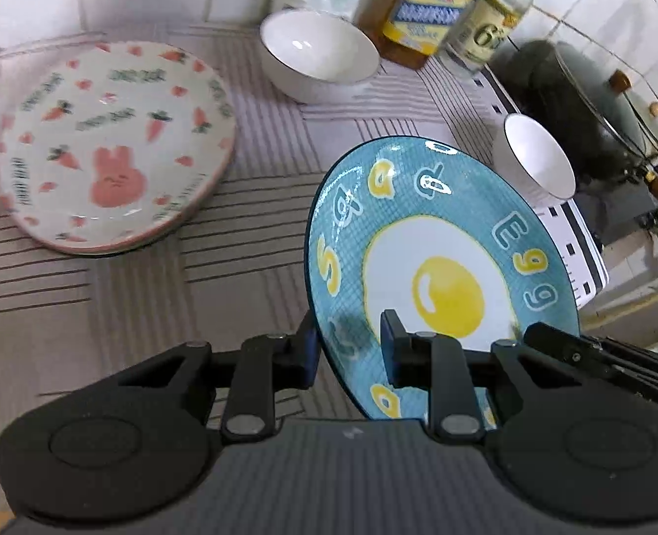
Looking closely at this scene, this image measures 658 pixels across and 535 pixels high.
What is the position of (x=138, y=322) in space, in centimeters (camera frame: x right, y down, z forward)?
(-12.8, 3.9, 22.1)

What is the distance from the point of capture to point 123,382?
7.3cm

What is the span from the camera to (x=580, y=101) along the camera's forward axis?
41.7 centimetres

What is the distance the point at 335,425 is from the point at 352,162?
0.14 m

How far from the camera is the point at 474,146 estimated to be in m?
0.42

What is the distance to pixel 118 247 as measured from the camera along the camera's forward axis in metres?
0.21

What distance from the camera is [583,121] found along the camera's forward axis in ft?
1.40

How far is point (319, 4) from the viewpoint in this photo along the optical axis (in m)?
0.34

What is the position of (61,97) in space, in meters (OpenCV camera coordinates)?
(-0.239, -0.141, 0.230)

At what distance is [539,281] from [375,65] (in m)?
0.27

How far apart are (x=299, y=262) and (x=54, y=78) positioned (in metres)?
0.28

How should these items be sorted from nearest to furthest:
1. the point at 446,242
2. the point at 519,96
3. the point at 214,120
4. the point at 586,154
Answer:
the point at 446,242 < the point at 214,120 < the point at 586,154 < the point at 519,96

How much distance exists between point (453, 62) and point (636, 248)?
75.7cm

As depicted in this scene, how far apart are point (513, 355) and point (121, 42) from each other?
1.236ft

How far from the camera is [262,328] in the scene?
249 mm

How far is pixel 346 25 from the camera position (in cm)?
34.9

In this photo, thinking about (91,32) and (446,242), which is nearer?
(446,242)

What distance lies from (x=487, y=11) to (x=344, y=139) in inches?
11.68

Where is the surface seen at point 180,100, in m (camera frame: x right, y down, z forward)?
(-0.132, -0.143, 0.277)

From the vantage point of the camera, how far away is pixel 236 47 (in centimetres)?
35.1

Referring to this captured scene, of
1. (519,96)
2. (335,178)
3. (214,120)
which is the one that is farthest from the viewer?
(519,96)

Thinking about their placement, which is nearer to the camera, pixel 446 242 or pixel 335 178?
pixel 335 178

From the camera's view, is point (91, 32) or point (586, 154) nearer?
point (91, 32)
